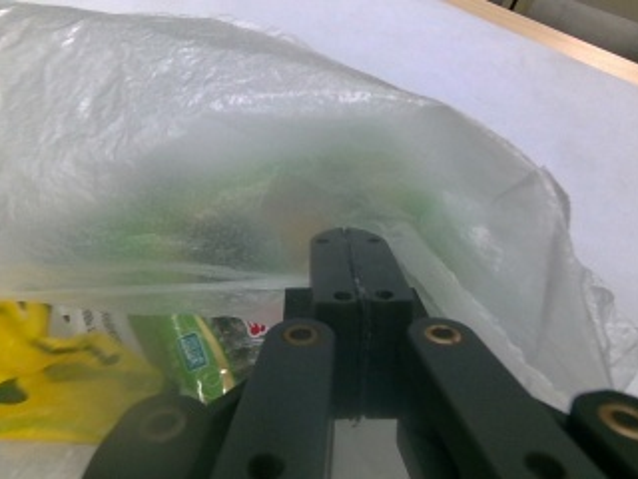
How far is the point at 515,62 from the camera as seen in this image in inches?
11.30

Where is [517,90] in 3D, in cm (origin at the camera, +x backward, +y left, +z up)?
(-27.3, -12.4, 9.3)

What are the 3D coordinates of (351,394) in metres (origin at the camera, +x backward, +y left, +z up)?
(-0.080, -0.006, -0.029)

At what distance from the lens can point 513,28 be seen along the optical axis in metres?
0.313

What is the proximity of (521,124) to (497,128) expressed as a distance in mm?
17

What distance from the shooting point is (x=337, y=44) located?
28.1cm

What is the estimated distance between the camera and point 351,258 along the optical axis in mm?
100

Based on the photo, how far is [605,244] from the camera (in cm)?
21.8

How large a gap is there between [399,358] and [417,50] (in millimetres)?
258

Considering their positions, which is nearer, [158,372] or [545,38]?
[158,372]

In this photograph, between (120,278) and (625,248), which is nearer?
(120,278)

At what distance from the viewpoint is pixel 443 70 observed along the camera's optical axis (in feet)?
0.907

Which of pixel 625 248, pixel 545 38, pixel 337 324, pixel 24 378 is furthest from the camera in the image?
pixel 545 38

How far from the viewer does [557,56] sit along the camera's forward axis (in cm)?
29.5

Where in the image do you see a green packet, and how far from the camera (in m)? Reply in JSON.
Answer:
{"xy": [194, 350], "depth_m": 0.133}

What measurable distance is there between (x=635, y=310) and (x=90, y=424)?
22.4 cm

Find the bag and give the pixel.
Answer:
(184, 150)

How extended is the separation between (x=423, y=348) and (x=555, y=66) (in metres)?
0.293

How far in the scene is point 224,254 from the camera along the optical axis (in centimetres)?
16.6
